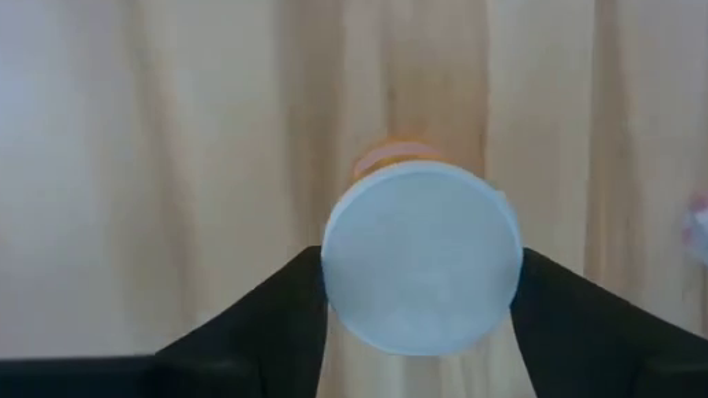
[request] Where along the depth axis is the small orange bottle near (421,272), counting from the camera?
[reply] Estimated at 0.096 m.
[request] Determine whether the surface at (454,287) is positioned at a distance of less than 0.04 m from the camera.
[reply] Nope.
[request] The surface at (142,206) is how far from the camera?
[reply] I'd estimate 0.205 m.
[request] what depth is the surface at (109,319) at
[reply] It's about 0.219 m away.
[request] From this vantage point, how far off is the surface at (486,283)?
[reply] Maybe 0.096 m.
